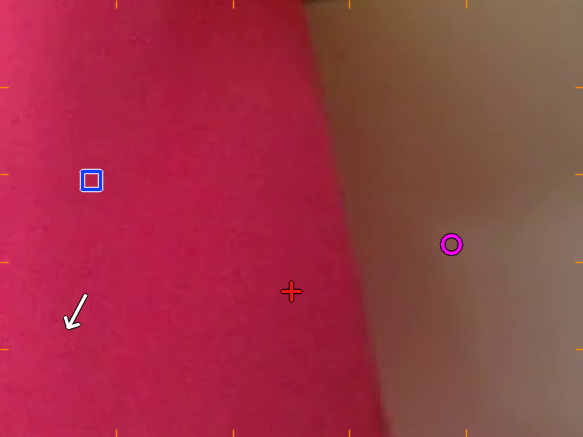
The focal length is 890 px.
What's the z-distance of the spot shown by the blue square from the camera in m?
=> 0.095 m
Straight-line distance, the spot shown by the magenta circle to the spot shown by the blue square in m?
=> 0.039 m
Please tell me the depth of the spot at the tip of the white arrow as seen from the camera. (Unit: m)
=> 0.088 m
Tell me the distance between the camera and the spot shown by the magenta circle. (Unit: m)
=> 0.081 m
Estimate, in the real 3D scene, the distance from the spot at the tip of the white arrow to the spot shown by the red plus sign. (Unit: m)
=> 0.024 m
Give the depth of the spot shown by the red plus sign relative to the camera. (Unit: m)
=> 0.082 m
